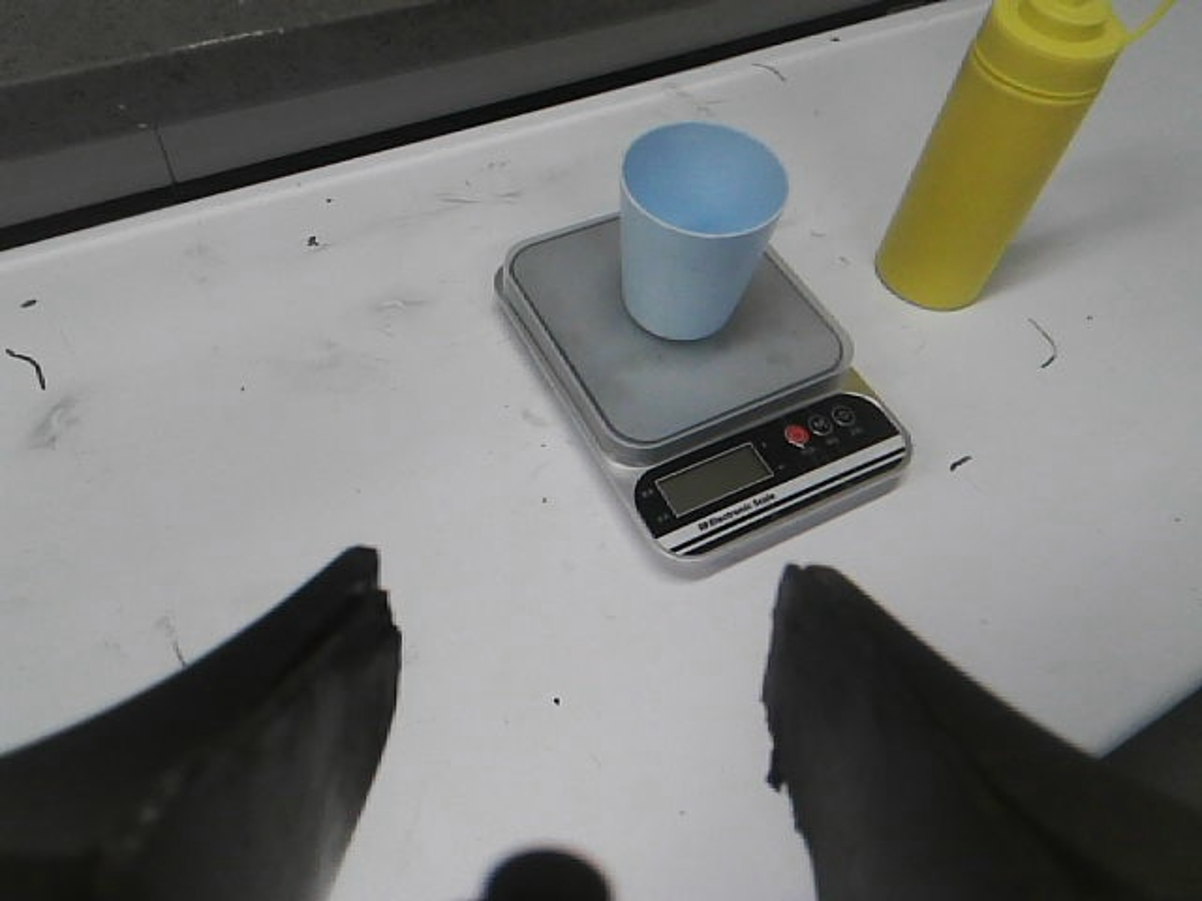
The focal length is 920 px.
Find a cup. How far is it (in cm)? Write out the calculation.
Location: (703, 186)
Endpoints: (704, 122), (704, 336)
Span in pixels = 336 - 122 = 214 px
Physical span ~ 9.9 cm
Distance = focal length * physical span / span in pixels = 920 * 9.9 / 214 = 42.6 cm
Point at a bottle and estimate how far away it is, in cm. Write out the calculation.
Location: (1041, 57)
Endpoints: (951, 92), (1056, 161)
Span in pixels = sqrt((1056 - 951)**2 + (161 - 92)**2) = 126 px
Physical span ~ 6.1 cm
Distance = focal length * physical span / span in pixels = 920 * 6.1 / 126 = 44.5 cm
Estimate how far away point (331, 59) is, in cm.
51.3
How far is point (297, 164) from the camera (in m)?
0.570
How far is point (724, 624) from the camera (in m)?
0.409
